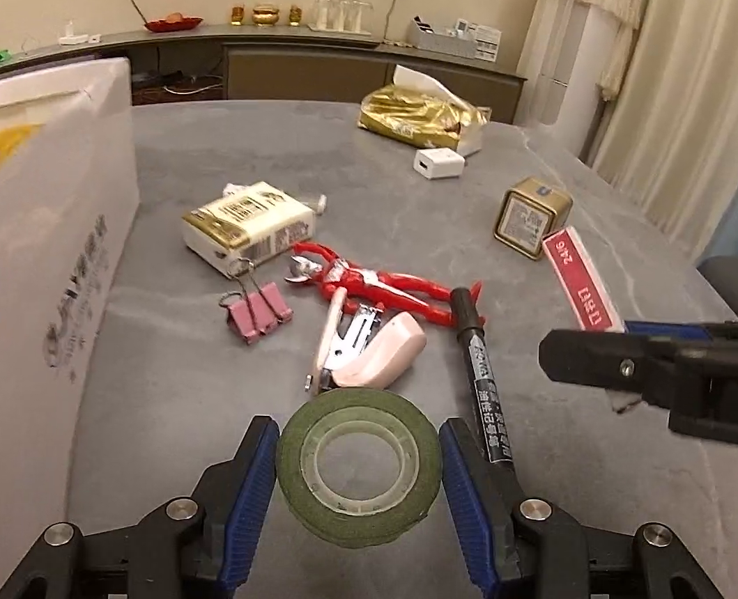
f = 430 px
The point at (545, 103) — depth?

I'd estimate 1.58 metres.

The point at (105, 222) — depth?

I'd estimate 0.22 metres.

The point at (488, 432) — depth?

I'd estimate 0.18 metres.

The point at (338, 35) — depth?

I'd estimate 1.35 metres.

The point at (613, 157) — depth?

I'd estimate 1.67 metres.

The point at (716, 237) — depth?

I'd estimate 1.21 metres.

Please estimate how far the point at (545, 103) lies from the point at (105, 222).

~1.82 metres

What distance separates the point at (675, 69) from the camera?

Close to 1.22 metres.

